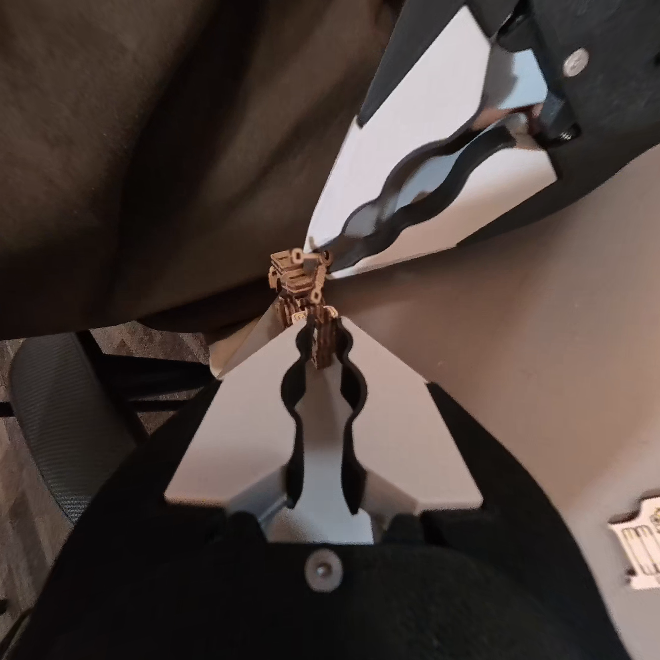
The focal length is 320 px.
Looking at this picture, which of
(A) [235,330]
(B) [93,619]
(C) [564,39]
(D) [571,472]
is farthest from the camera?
(A) [235,330]

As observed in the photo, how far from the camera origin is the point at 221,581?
46 mm

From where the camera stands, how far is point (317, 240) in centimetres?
15.6

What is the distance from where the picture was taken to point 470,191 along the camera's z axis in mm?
129

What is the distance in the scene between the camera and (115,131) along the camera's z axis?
146mm

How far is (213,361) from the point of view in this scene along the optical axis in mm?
322

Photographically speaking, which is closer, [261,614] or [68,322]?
[261,614]

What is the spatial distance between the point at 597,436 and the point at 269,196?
220mm

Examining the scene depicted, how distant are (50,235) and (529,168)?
0.685ft

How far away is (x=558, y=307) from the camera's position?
0.149 metres

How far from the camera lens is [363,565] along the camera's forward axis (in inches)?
1.91

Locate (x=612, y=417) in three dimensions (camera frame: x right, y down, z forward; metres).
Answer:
(0.116, 0.036, 0.133)

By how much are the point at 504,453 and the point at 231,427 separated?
64mm

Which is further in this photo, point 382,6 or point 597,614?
point 382,6

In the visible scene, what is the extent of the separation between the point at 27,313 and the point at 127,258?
6.2 cm

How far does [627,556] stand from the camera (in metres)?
0.121

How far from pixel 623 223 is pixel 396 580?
17.5cm

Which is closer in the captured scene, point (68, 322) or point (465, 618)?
point (465, 618)

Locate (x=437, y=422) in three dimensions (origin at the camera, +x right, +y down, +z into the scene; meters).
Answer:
(0.027, 0.024, 0.080)

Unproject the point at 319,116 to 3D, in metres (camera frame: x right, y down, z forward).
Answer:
(-0.007, -0.130, 0.206)

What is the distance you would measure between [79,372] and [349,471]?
0.848ft

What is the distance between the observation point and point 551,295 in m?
0.152

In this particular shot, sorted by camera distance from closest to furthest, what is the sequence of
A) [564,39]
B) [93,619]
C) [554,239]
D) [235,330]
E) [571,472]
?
[93,619]
[564,39]
[571,472]
[554,239]
[235,330]
